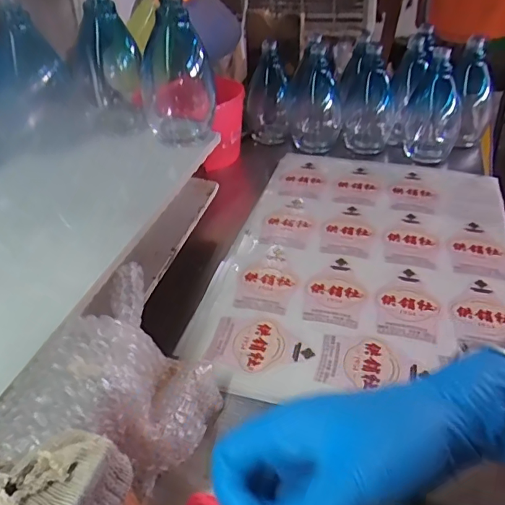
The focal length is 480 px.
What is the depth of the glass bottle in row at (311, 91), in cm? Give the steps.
Edges: (314, 42), (314, 154)
Physical size: about 16.0 cm
Size in pixels = 154 - 42 = 112 px
Depth = focal length * physical size / size in pixels = 480 * 16.0 / 112 = 68.6 cm
